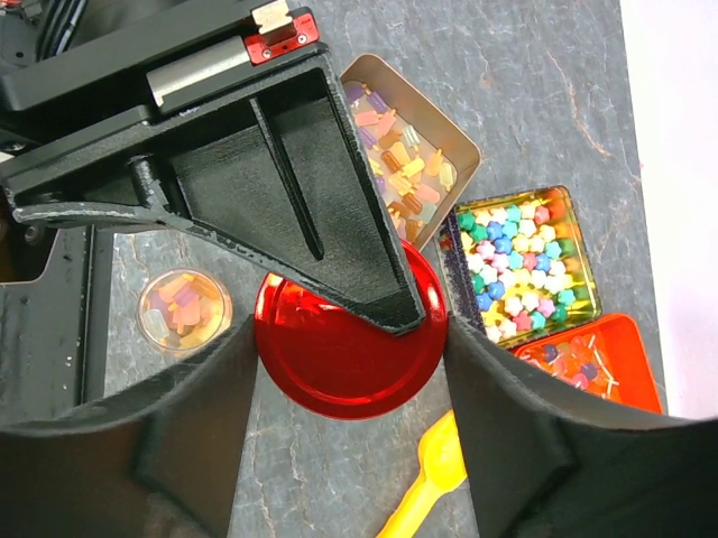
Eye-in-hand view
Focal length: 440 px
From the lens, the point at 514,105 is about 60.0 centimetres away.
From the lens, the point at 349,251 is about 13.6 centimetres away.
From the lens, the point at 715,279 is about 56.5 centimetres away.
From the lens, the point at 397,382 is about 14.4 centimetres away.
